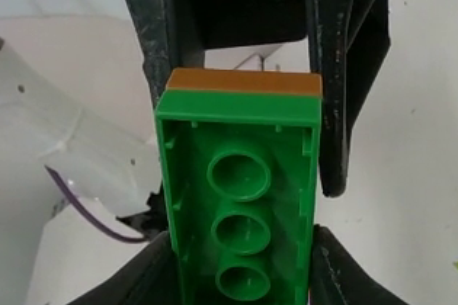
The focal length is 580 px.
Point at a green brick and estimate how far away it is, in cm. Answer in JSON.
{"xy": [240, 151], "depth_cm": 11.5}
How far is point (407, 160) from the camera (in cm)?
52.8
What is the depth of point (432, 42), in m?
0.57
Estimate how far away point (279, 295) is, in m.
0.14
